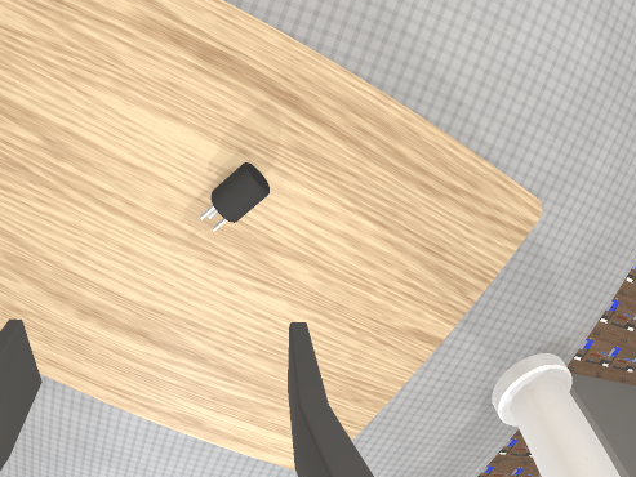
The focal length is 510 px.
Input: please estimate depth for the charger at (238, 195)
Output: 34.1 cm
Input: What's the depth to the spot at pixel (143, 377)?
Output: 44.5 cm
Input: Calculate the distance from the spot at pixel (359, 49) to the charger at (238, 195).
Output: 13.2 cm
